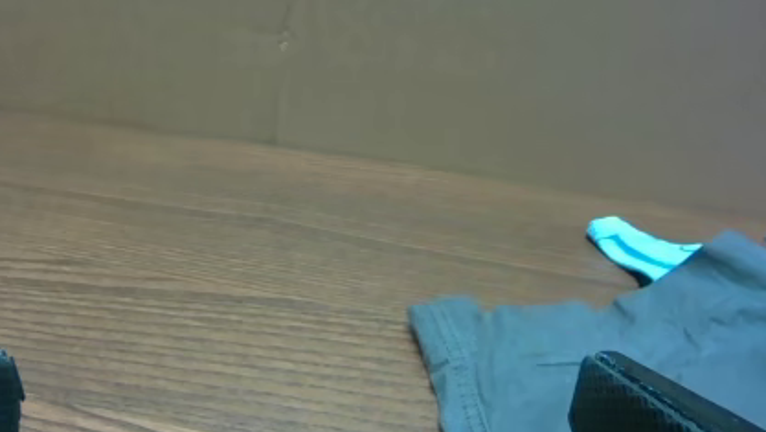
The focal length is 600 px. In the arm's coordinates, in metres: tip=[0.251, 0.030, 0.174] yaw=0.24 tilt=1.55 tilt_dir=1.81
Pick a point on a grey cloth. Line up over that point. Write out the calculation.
Grey cloth: at (761, 324)
Where the gripper would land: below the picture
Error right in the picture ~ 0.303 m
Error up in the picture ~ 0.221 m
Picture right, in the arm's axes = (cos(yaw), sin(yaw)) = (cos(0.24), sin(0.24)) = (0.971, 0.238)
Picture up, in the arm's axes = (-sin(yaw), cos(yaw)) = (-0.238, 0.971)
Move = error right * picture right + error up * picture up = 0.303 * (0.971, 0.238) + 0.221 * (-0.238, 0.971) = (0.242, 0.287) m
Target = tip + move = (0.251, 0.030) + (0.242, 0.287) = (0.493, 0.317) m
Length of the move = sqrt(0.242**2 + 0.287**2) = 0.375 m
Lined up before the move (within 0.02 m)? 0.375 >= 0.02, so no
